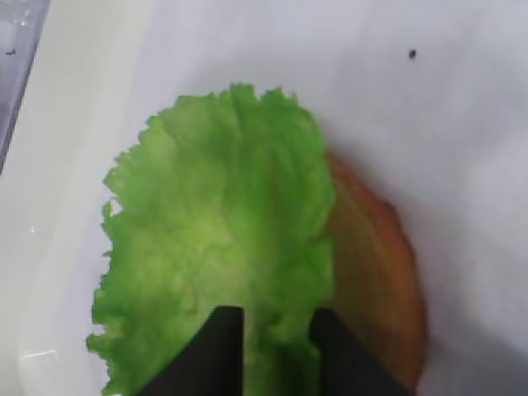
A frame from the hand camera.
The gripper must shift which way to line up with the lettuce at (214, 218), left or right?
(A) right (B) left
(B)
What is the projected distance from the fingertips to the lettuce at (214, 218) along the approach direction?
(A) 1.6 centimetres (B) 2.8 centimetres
(A)
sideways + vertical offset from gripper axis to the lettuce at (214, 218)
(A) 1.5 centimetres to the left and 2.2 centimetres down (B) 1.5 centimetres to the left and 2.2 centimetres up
(B)
